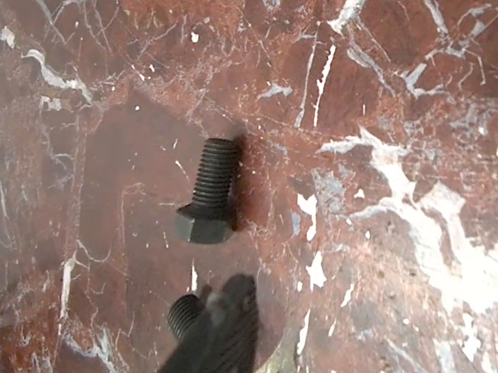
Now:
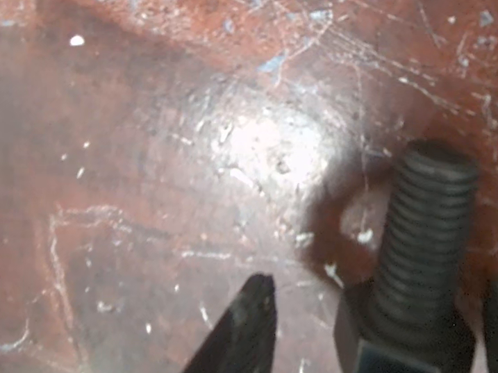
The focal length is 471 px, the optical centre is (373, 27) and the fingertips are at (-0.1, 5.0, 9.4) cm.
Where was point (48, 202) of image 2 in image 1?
[123, 183]
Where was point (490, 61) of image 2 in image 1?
[246, 104]
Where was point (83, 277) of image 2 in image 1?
[129, 220]
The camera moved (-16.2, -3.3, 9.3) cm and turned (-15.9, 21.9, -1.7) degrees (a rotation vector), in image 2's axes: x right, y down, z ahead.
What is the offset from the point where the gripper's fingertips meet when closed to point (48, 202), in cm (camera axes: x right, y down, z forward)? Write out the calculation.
Same point in image 1: (123, 183)
Lens distortion: small
Without the rotation = (123, 183) rotated by (15.9, -21.9, 1.7) degrees = (-161, 62)
Shift in x = -161 − 48 = -209 px
Pixels from centre = -161 − 373 = -534 px
Depth = (focal length × move right − pixels from centre × move ahead) / shift = (471 × (-16.2) − (-534) × 9.3) / (-209) = (-7630.2 − (-4966.2)) / (-209) = -2664 / (-209) = 12.7 cm
Right of the camera ≈ -8.7 cm
Down from the camera ≈ 4.4 cm
From the fingertips = (right, down, depth) − fingertips = (-8.7, 4.4, 12.7) − (-0.1, 5.0, 9.4) = (-8.6, -0.6, 3.3) cm
If I closed now, would that point be between the fingertips? no
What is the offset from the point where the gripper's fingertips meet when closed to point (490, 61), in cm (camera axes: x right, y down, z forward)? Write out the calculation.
Same point in image 1: (246, 104)
Lens distortion: small
Without the rotation = (246, 104) rotated by (15.9, -21.9, 1.7) degrees = (18, -35)
Shift in x = 18 − 490 = -472 px
Pixels from centre = 18 − 373 = -355 px
Depth = (focal length × move right − pixels from centre × move ahead) / shift = (471 × (-16.2) − (-355) × 9.3) / (-472) = (-7630.2 − (-3301.5)) / (-472) = -4328.7 / (-472) = 9.2 cm
Right of the camera = (x − centre x) × depth / focal length = (490 − 373) × 9.2 / 471 = 2.3 cm
Down from the camera = (y − centre y) × depth / focal length = (61 − 27) × 9.2 / 471 = 0.7 cm
From the fingertips = (right, down, depth) − fingertips = (2.3, 0.7, 9.2) − (-0.1, 5.0, 9.4) = (2.4, -4.3, -0.2) cm
If I closed now, would that point be between the fingertips? no
